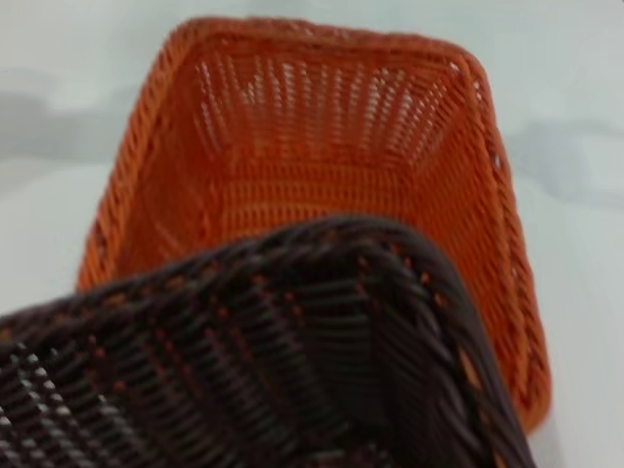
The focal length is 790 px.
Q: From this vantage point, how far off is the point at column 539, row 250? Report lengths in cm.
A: 54.0cm
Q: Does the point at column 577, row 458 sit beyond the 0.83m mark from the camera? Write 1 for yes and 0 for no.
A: 0
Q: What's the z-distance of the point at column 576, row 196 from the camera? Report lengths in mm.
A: 588mm
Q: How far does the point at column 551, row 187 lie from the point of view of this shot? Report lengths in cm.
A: 59.4cm
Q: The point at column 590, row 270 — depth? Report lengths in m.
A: 0.527m
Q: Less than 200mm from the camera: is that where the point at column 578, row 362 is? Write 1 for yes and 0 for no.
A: 0
